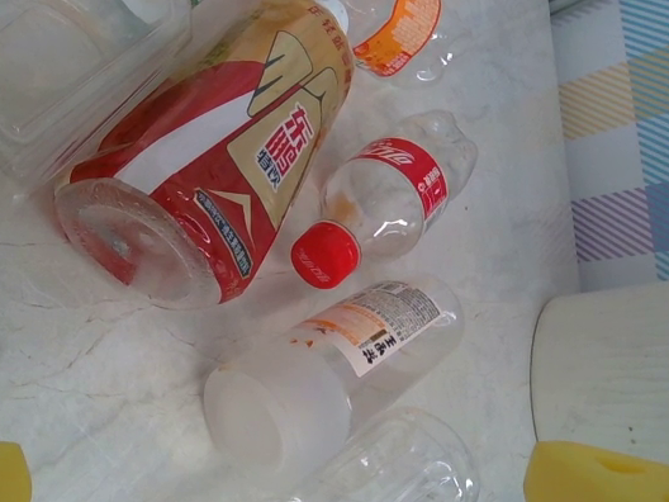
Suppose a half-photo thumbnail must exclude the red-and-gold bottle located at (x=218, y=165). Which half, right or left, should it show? right
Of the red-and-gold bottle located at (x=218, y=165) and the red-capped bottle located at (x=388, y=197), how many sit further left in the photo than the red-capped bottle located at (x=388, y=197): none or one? one
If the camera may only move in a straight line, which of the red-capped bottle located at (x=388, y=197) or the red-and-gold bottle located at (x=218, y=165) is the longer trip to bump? the red-capped bottle
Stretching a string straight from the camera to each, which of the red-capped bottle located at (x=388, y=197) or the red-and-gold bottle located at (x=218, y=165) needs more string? the red-capped bottle
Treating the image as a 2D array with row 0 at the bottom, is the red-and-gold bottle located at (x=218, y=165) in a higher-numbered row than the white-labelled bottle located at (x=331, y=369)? yes
